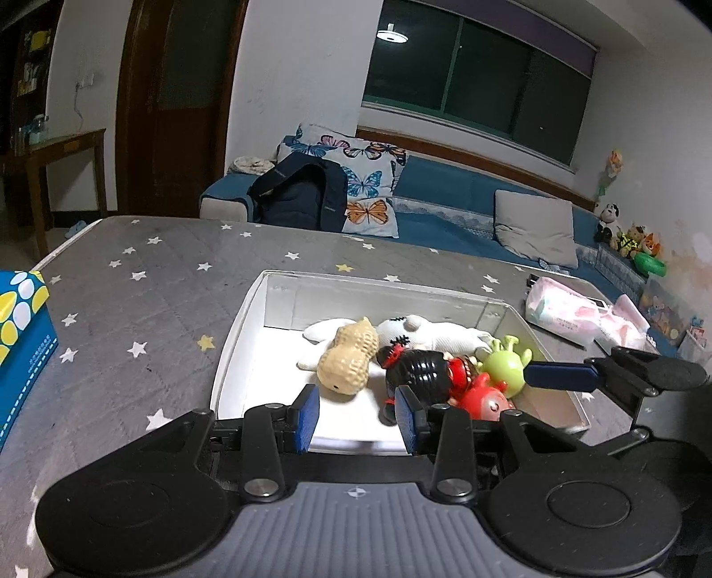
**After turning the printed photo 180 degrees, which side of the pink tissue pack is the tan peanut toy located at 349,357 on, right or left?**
Right

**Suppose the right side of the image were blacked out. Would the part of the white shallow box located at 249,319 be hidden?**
No

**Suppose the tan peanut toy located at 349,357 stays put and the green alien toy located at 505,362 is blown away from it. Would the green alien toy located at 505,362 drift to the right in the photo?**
Yes

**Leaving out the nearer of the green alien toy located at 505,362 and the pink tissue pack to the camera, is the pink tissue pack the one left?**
Yes

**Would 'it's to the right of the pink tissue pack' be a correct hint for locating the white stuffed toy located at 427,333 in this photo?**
No

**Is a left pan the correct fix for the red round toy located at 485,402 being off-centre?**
No

